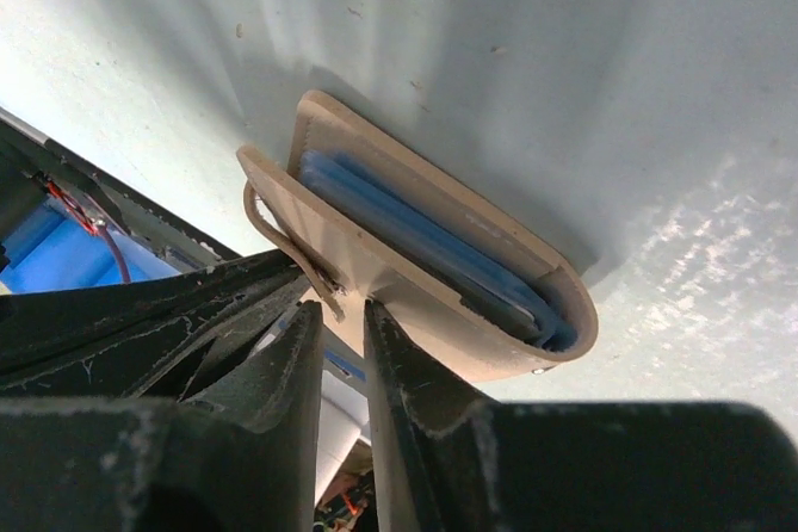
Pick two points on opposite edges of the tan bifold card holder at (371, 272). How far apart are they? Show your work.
Physical span: about 7.7 cm
Edge pixels: (237, 152), (555, 366)
Span in the image = sqrt((555 - 237)^2 + (366 - 152)^2) = 383 px
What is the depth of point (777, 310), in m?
0.073
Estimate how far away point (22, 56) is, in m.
0.205
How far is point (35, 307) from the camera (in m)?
0.111
